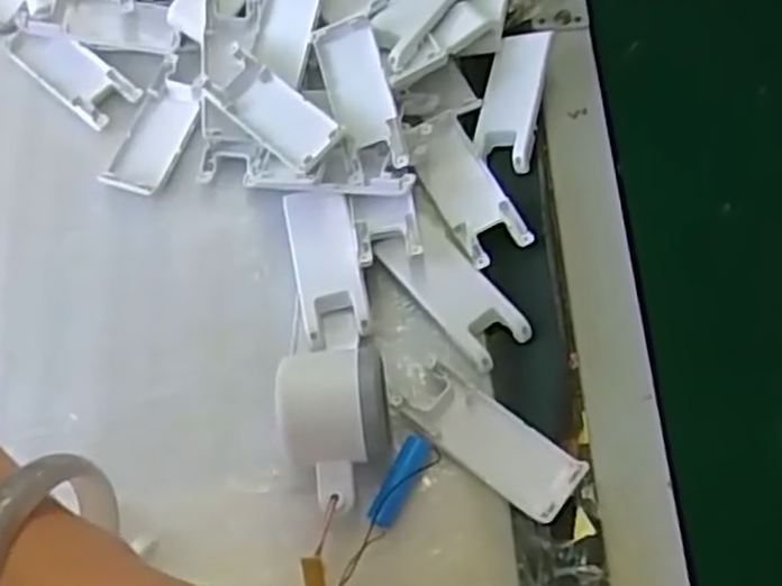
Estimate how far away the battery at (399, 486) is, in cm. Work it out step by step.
Endpoints: (423, 437), (378, 526)
Actual size ≈ 5.2 cm
Size in the image = √((423 − 378)² + (526 − 437)²) = 100 px
Focal length ≈ 830 px
Depth = focal length × actual size ÷ size in the image = 830 × 5.2 ÷ 100 = 43.2 cm
